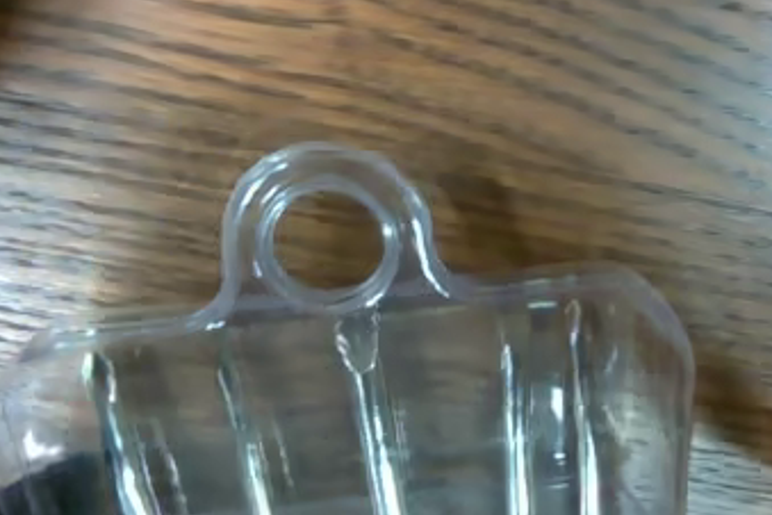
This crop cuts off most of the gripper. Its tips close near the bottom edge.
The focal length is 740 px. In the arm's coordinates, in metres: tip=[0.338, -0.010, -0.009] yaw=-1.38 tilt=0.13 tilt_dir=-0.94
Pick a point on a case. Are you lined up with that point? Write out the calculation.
Case: pixel (356, 415)
Going straight down, the gripper lands at: (460, 501)
Gap right in the picture ≈ -0.013 m
Gap up in the picture ≈ 0.013 m
Picture right, in the arm's axes = (cos(yaw), sin(yaw)) = (cos(-1.38), sin(-1.38)) = (0.190, -0.982)
Picture up, in the arm's axes = (-sin(yaw), cos(yaw)) = (0.982, 0.190)
Move = gap right × picture right + gap up × picture up = -0.013 × (0.190, -0.982) + 0.013 × (0.982, 0.190) = (0.010, 0.015) m
Target = tip + move = (0.338, -0.010) + (0.010, 0.015) = (0.348, 0.005) m
Distance to move = √(0.010² + 0.015²) = 0.018 m
Lined up (within 0.02 m)? 0.018 < 0.02, so yes
